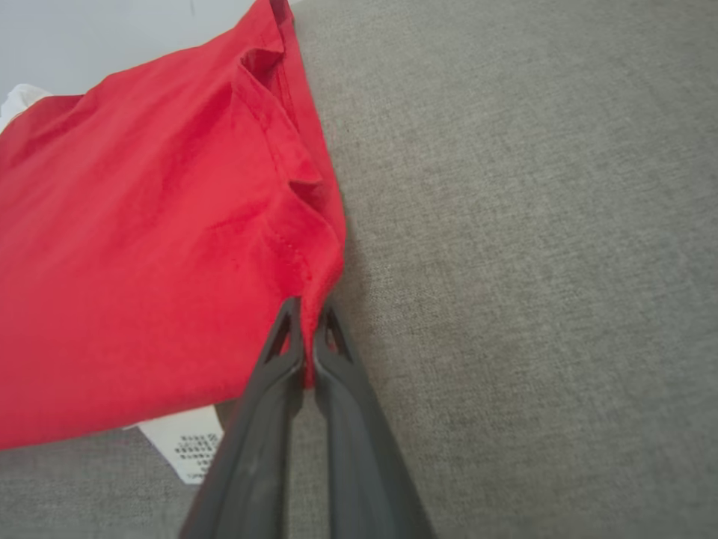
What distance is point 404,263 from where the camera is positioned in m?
0.136

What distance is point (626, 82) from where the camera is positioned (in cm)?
15.5

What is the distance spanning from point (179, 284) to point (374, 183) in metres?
0.093

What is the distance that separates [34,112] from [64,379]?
0.255 m

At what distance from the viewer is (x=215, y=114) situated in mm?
198

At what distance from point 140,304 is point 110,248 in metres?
0.042

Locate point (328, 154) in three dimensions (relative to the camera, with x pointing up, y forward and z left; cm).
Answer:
(5.3, 17.0, 1.4)

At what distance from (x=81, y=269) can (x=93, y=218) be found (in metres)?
0.032

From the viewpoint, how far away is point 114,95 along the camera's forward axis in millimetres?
259

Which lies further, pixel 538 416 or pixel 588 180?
pixel 588 180

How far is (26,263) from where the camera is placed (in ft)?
0.582

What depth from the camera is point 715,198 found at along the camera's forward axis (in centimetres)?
12.3

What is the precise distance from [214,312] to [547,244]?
12.2 centimetres

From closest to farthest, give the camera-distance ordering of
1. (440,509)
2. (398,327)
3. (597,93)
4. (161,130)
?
(440,509), (398,327), (597,93), (161,130)

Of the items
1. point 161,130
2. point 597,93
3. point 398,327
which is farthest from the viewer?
point 161,130

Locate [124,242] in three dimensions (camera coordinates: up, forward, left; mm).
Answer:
(13, 168, 114)

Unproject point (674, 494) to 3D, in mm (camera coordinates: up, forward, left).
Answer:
(-57, 97, -80)

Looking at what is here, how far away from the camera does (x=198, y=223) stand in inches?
6.39

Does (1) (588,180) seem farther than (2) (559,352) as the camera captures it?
Yes

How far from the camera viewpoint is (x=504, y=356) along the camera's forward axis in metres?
0.118

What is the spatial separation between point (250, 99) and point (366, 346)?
0.148m

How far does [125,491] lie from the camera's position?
0.123 m

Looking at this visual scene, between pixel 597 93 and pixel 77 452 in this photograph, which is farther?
pixel 597 93
